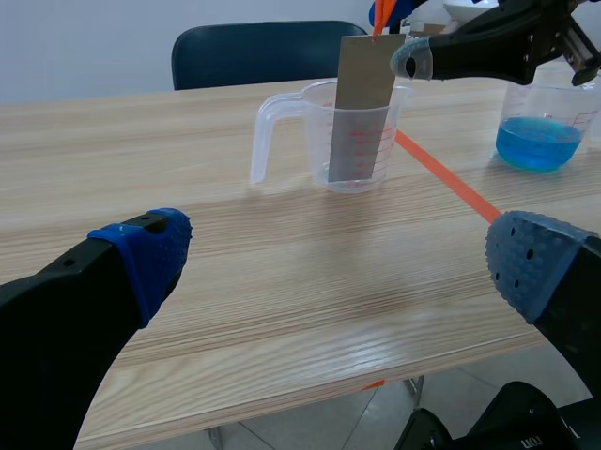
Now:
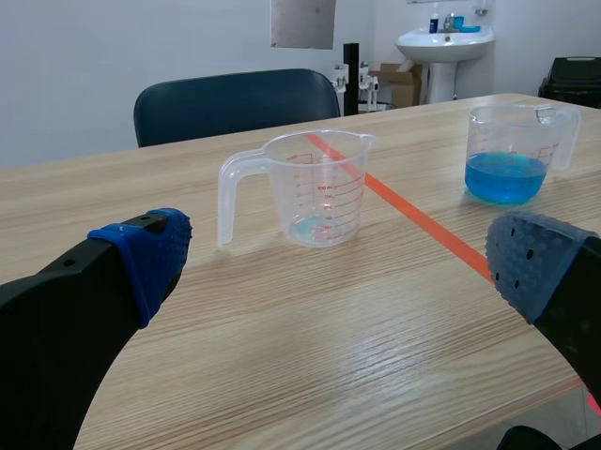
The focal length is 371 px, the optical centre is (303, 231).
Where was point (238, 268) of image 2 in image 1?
[268, 205]
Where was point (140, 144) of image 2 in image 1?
[176, 87]
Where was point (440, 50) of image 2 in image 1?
[491, 11]
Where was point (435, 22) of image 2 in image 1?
out of view
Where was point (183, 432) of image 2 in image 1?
[215, 332]
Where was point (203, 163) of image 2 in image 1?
[238, 109]
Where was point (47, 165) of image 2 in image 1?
[89, 100]
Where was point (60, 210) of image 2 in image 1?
[104, 142]
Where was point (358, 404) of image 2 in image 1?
[369, 325]
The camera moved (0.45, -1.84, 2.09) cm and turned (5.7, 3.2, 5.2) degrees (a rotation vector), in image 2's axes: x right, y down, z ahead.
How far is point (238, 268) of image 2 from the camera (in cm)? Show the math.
Match in image 1: (268, 205)
Lens distortion: small
With the camera's turn undone = (268, 205) rotated by (-5.7, -3.2, -5.2) degrees = (246, 246)
Shift in y = 246 - 268 = -22 px
Pixels from centre = 246 - 231 = 15 px
Depth = (focal length * move down - pixels from centre * move ahead) / shift = (371 * (-1.84) - 15 * 2.09) / (-22) = (-682.64 - 31.35) / (-22) = -713.99 / (-22) = 32.5 cm
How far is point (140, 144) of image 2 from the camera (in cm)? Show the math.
Match in image 1: (176, 87)
Lens distortion: small
With the camera's turn undone = (176, 87) rotated by (-5.7, -3.2, -5.2) degrees = (146, 138)
Shift in x = 146 - 140 = 6 px, too small to triangulate
Depth: about 72.8 cm
